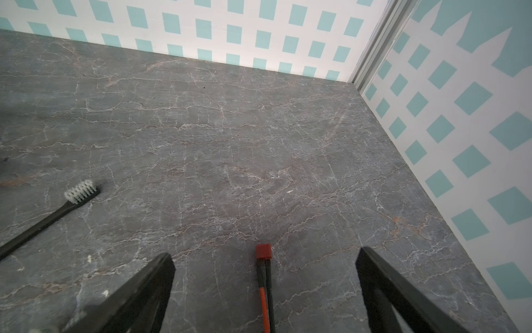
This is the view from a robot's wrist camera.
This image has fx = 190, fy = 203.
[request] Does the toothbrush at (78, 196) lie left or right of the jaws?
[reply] left
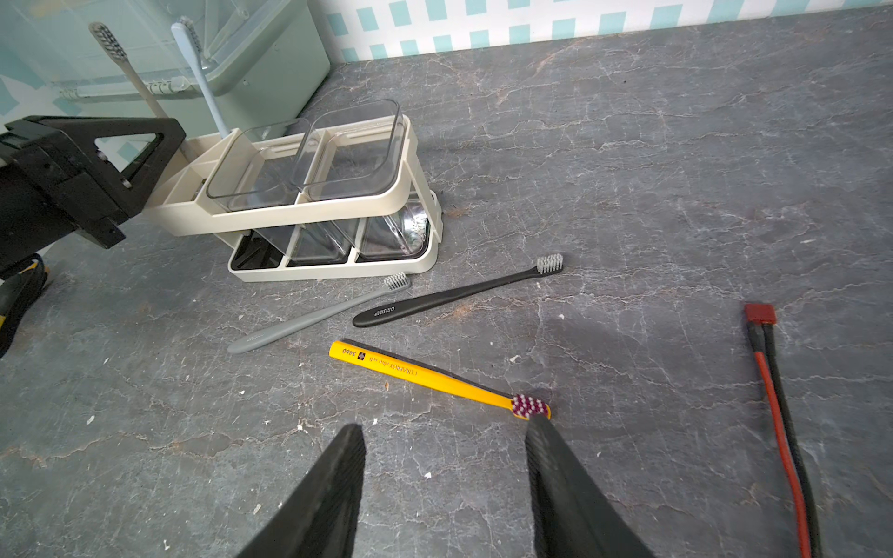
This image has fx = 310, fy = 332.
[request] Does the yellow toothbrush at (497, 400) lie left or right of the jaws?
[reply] right
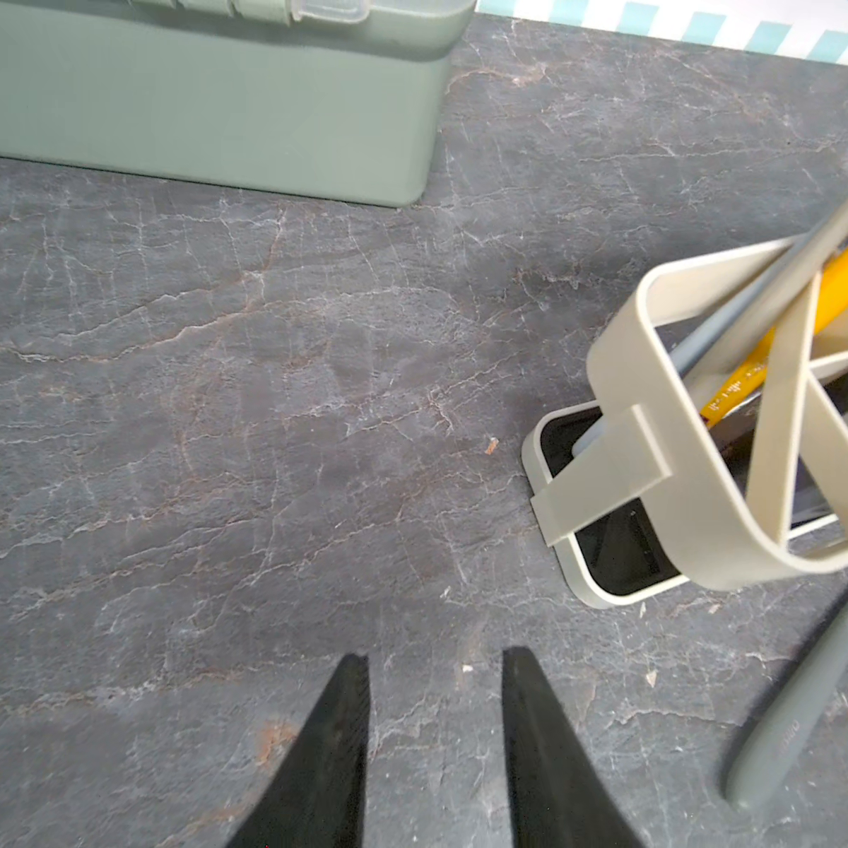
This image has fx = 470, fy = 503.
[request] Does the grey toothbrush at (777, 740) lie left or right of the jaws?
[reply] right
